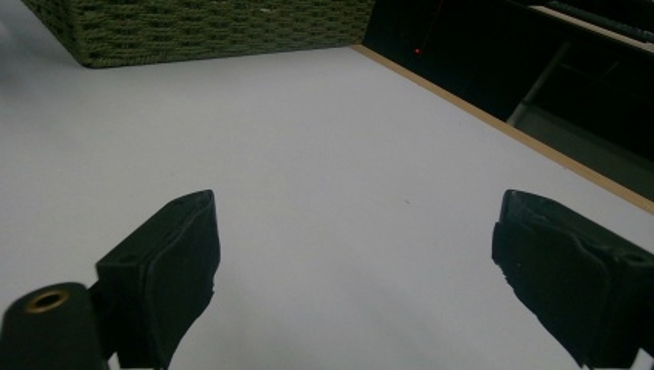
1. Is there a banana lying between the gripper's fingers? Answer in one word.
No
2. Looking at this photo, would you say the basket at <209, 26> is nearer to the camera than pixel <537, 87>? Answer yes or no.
yes
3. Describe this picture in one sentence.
Two dark gripper fingers reach over a mostly empty white tabletop, with a green woven basket at the back and a dark area beyond the table's edge.
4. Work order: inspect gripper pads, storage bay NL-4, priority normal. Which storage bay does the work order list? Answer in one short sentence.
The work order lists storage bay NL-4.
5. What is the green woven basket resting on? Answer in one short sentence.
The basket is resting on the white tabletop.
